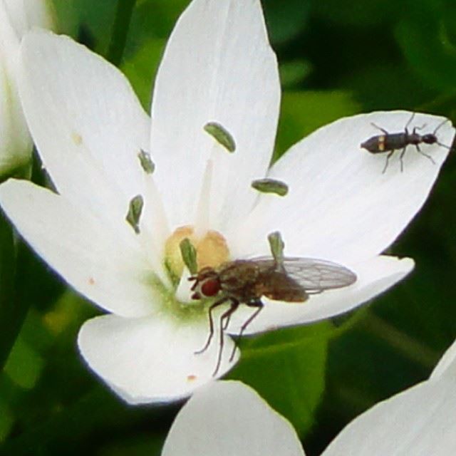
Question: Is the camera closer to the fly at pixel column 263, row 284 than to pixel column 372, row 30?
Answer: yes

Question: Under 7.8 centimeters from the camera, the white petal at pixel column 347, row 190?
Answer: no

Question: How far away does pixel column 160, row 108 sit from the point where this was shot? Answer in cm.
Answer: Pixel column 160, row 108 sits about 10.4 centimeters away.

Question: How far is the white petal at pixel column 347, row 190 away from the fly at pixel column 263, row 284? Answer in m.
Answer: Around 0.008 meters.

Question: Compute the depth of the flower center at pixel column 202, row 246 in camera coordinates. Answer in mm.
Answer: 104 millimeters or so.

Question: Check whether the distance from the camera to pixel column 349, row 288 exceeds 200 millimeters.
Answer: no

